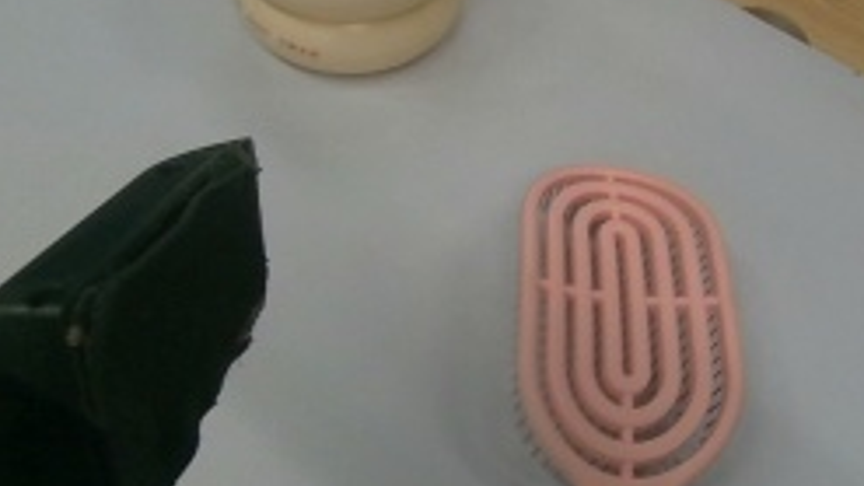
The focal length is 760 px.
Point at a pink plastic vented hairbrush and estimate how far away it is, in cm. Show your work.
Position in the image: (631, 351)
Edges: (519, 363), (739, 363)
Apparent size = 739 - 519 = 220 px
Physical size ≈ 7.1 cm
Distance = focal length * physical size / apparent size = 760 * 7.1 / 220 = 24.5 cm
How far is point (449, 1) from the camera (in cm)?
33.6
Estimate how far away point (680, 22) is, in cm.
38.7
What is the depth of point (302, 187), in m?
0.30
